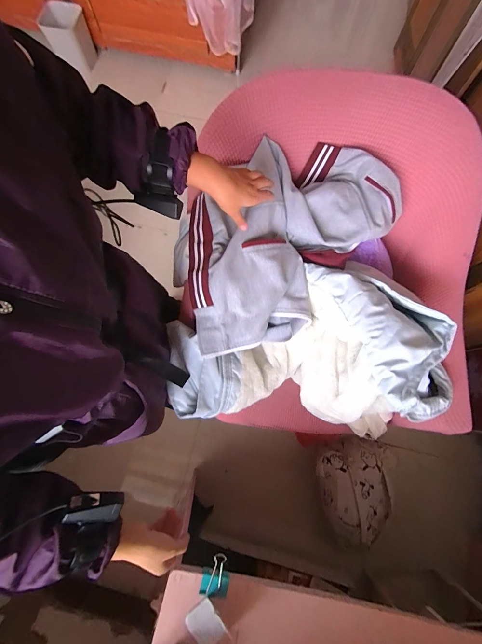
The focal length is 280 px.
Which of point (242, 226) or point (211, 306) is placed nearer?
point (242, 226)

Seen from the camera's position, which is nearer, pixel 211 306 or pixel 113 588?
pixel 211 306

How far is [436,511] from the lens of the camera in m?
1.191

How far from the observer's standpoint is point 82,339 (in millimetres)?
257

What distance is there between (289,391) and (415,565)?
97.5cm

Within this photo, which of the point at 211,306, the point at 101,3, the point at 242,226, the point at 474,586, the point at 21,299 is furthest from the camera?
the point at 101,3

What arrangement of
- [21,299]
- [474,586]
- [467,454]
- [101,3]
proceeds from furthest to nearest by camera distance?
[101,3] > [467,454] > [474,586] > [21,299]

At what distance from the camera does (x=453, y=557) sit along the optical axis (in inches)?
43.21

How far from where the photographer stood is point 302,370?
0.695 meters

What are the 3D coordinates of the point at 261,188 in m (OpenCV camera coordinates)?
(0.036, -0.237, 0.493)

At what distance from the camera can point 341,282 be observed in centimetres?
60.7

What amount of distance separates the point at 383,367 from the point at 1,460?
1.805 ft

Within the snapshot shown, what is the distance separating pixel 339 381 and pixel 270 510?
986mm

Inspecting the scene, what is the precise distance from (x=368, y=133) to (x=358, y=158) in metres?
0.067

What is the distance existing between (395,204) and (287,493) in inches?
53.37

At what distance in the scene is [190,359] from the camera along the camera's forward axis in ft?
1.995

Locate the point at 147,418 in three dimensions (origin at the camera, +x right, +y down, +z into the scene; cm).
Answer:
(-18.2, 18.8, 53.8)

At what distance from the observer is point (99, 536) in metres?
0.371

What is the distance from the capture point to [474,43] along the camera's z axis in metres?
0.928

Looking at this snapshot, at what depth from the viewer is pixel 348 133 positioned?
2.097 feet

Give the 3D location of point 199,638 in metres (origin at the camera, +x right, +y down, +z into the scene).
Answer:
(-0.073, 0.560, 0.490)

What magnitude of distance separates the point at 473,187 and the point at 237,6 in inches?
65.36

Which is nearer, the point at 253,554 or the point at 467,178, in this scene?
the point at 467,178
